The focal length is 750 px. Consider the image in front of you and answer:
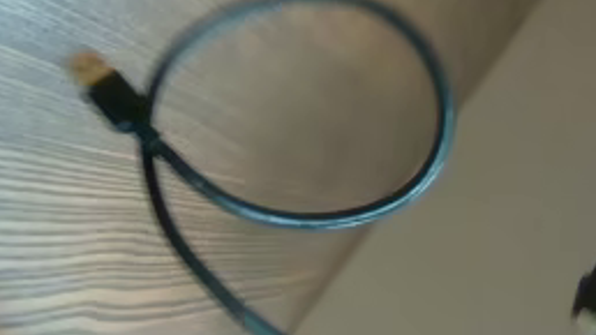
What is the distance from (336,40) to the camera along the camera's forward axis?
0.546m

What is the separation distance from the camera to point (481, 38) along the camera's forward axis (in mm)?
846

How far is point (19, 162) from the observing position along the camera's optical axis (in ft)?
1.152

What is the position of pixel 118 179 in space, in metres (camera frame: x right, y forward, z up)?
(-0.104, 0.431, -0.006)

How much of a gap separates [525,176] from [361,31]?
45.7 cm

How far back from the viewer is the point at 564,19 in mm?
947

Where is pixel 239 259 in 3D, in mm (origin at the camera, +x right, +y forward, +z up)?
(-54, 681, -82)

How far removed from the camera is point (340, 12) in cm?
52.4

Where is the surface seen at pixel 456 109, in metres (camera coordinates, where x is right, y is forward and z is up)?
(0.196, 0.953, 0.074)

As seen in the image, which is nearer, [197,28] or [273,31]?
[197,28]

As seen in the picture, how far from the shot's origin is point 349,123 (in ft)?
2.246

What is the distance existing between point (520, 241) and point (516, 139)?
0.125m

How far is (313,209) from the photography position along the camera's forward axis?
75.3 cm

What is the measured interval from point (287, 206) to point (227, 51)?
28.2 centimetres

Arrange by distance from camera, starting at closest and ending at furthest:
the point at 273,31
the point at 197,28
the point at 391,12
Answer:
the point at 197,28 < the point at 273,31 < the point at 391,12

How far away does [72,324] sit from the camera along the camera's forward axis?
0.503 m

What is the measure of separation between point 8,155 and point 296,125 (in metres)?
0.282

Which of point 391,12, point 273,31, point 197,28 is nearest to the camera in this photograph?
point 197,28

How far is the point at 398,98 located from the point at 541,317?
0.361 m

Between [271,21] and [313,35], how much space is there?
0.061 m

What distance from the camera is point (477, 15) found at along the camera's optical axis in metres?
0.782

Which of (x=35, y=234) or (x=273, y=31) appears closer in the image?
(x=35, y=234)
